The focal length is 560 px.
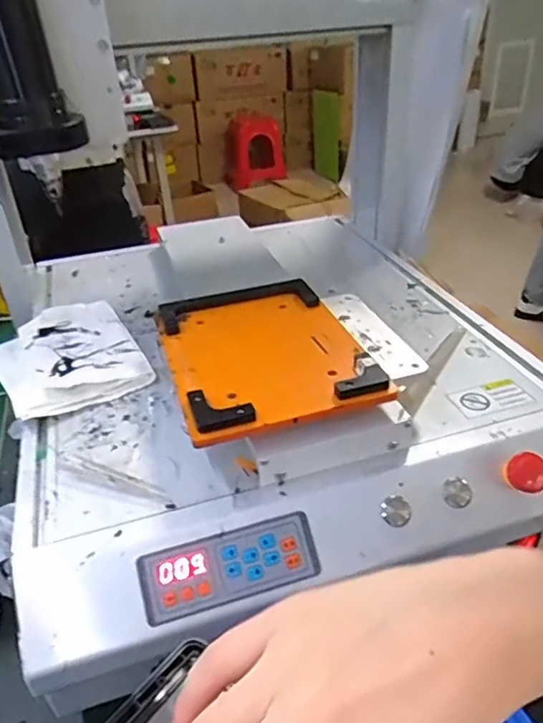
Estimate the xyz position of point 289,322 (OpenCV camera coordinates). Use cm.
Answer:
(1.6, -3.5, 50.5)

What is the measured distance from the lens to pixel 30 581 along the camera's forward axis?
0.35 m

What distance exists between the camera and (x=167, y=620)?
1.157 ft

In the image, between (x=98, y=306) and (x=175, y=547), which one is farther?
(x=98, y=306)

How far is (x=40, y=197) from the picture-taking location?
1227mm

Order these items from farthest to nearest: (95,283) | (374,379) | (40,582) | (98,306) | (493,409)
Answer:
(95,283)
(98,306)
(493,409)
(374,379)
(40,582)

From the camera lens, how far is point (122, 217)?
4.575 feet

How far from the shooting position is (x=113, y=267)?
0.77m

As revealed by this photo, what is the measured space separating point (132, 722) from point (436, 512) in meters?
0.24

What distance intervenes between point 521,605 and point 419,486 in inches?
8.28

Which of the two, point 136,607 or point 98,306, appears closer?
point 136,607

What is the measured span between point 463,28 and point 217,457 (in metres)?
0.54

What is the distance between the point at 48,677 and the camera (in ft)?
1.11

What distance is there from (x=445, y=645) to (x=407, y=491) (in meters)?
0.22

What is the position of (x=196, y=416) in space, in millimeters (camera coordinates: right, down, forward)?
(-52, 38, 388)

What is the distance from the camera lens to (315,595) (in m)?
0.21

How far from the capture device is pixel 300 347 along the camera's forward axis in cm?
47.5

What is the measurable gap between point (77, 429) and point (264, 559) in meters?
0.20

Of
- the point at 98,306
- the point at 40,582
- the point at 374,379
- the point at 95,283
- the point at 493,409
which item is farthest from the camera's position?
the point at 95,283

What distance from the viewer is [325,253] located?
77.8 cm

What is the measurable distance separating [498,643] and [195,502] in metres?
0.24

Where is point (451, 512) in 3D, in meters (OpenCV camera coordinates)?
(0.131, 0.109, 0.406)
